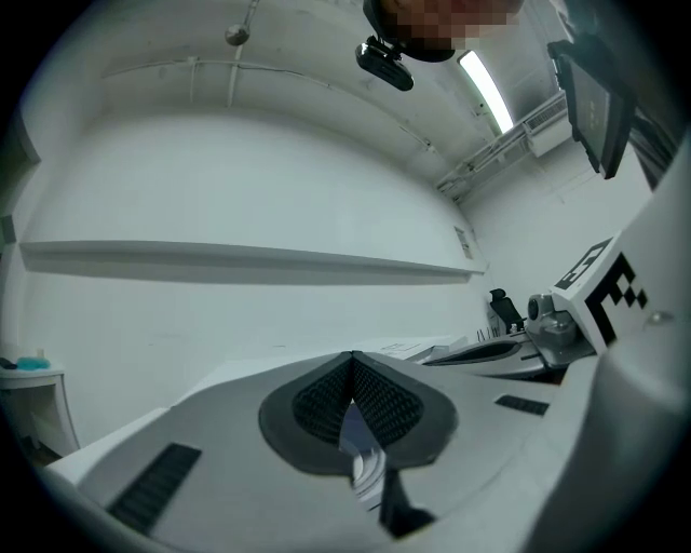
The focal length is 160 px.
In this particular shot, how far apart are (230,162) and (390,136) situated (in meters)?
1.80

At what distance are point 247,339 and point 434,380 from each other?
2.927 ft

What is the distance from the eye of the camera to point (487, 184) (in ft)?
7.82

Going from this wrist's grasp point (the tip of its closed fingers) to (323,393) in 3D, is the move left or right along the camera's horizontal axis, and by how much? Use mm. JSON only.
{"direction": "left", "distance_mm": 20}

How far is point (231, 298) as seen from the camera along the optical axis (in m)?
0.73

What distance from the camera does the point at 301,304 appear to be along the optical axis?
915 mm

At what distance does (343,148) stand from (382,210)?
820 millimetres

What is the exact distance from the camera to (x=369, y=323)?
3.590 feet

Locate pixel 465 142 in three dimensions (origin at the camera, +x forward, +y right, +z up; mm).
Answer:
(1663, 1738, 1940)

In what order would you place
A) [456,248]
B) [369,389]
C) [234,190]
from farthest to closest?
[456,248], [234,190], [369,389]

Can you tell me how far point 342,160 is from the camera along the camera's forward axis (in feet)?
4.43

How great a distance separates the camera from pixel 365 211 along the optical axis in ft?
4.10

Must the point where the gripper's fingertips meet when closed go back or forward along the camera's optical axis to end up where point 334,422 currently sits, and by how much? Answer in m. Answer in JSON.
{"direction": "back", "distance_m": 0.033}

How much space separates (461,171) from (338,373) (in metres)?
3.38

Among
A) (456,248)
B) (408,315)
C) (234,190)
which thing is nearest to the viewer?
(234,190)

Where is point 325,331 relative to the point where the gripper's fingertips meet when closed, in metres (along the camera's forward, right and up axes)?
(0.820, -0.137, -0.286)

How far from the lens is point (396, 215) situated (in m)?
1.46

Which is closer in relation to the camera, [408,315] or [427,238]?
[408,315]

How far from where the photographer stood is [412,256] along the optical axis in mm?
1378

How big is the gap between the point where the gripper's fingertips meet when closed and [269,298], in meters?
0.85

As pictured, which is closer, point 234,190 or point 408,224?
point 234,190

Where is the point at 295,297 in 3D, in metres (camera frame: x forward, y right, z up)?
(0.907, -0.300, -0.136)

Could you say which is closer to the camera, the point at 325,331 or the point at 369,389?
the point at 369,389

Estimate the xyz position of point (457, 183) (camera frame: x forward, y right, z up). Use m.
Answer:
(2.410, 2.009, 1.667)

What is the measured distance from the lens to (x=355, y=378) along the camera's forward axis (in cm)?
9.6

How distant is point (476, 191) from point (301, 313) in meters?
3.91

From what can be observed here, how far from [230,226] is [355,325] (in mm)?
937
